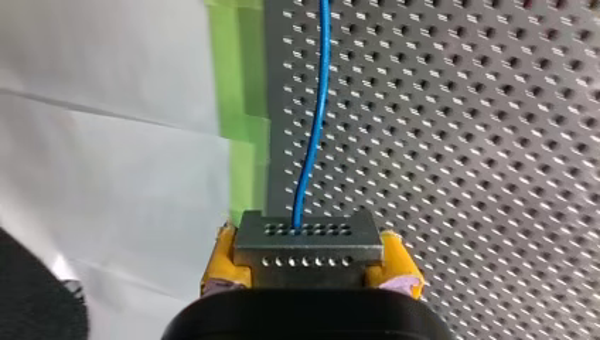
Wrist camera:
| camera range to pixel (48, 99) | 0.47 meters. |
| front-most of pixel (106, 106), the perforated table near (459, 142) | The perforated table near (459, 142). |
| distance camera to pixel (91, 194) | 0.53 meters. |
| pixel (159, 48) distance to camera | 0.40 meters. |
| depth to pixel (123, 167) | 0.48 meters. |
